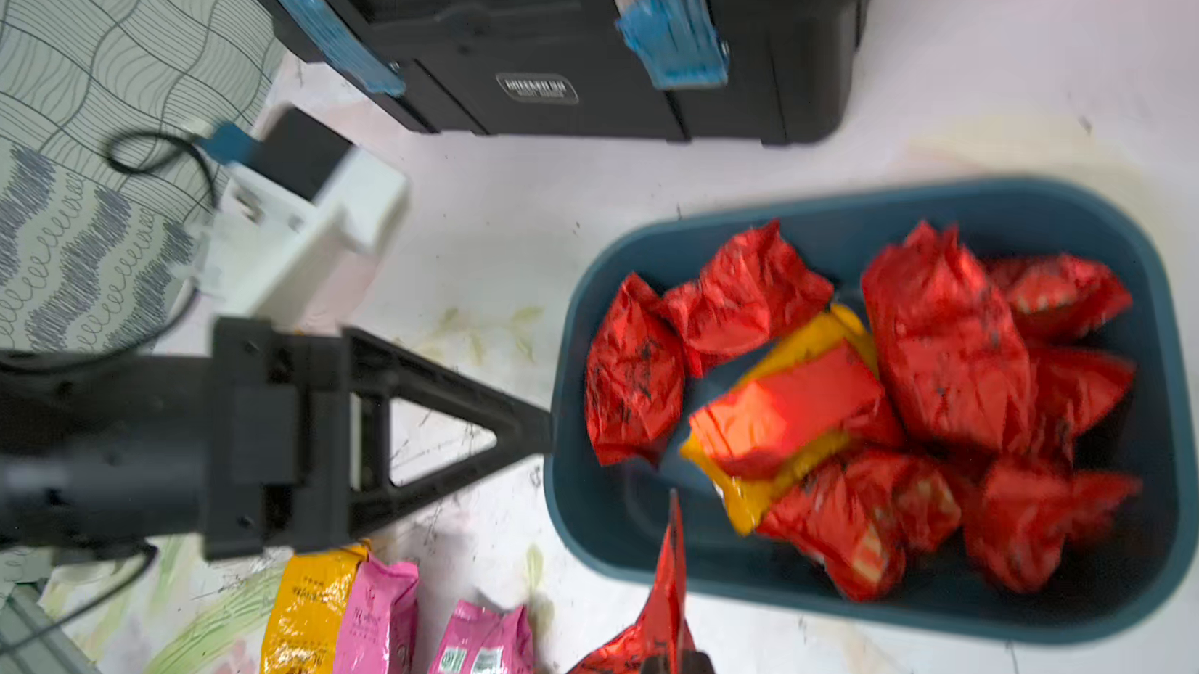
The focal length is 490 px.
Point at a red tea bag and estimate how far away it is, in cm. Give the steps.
Pixel: (757, 294)
Opposite edges: (675, 328), (804, 263)
Span in the image = √((804 - 675)² + (328 - 263)²) = 144 px
True span ≈ 7.2 cm
Depth = focal length × true span / span in the image = 490 × 7.2 / 144 = 24.5 cm
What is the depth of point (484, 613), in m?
0.298
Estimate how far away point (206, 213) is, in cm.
58.7
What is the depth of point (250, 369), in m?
0.145
